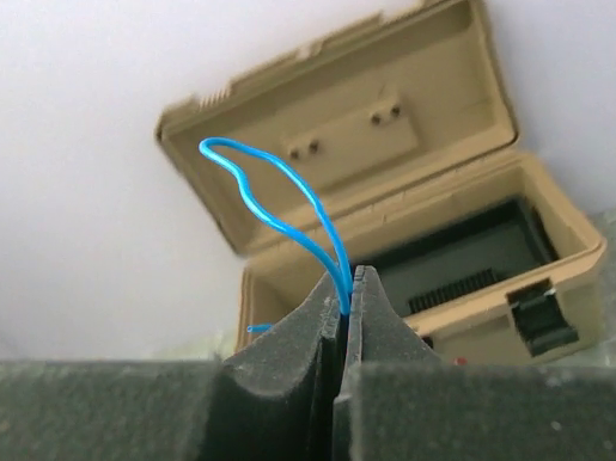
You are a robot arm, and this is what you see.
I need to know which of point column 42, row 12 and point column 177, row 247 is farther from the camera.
point column 177, row 247
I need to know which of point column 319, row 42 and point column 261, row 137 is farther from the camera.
point column 261, row 137
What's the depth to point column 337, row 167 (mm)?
729 mm
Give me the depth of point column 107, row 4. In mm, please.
642 mm
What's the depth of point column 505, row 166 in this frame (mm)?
685 mm
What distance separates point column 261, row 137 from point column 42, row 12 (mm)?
297 mm
